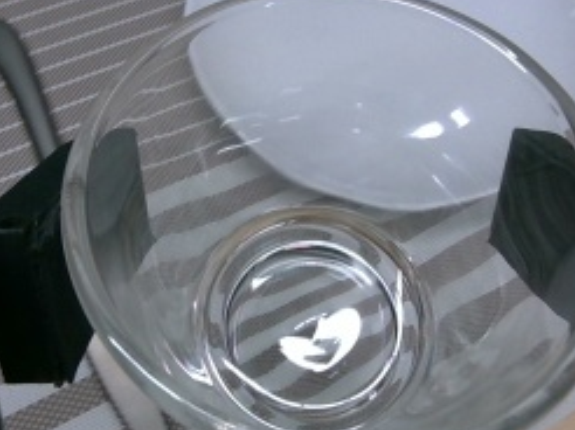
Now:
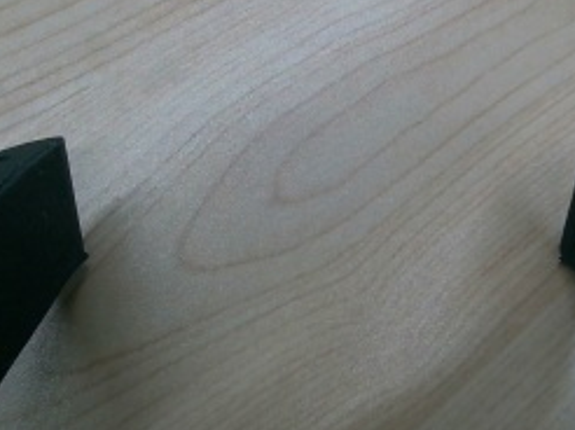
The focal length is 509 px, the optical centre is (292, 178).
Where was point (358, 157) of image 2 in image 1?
out of view
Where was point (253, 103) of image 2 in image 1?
out of view
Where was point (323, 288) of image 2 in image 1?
out of view
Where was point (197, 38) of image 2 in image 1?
out of view
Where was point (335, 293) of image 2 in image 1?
out of view
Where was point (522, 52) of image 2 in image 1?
out of view
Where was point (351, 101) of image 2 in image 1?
out of view
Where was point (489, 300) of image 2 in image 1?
out of view
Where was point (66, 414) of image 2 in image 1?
out of view
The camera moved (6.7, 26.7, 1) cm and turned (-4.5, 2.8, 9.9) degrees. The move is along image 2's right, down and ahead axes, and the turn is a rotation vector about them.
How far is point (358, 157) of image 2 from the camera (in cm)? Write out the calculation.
In image 1: out of view, so can't triangulate
Estimated depth ~ 10.5 cm
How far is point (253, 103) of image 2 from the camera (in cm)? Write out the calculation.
In image 1: out of view, so can't triangulate
Estimated depth ~ 10.9 cm
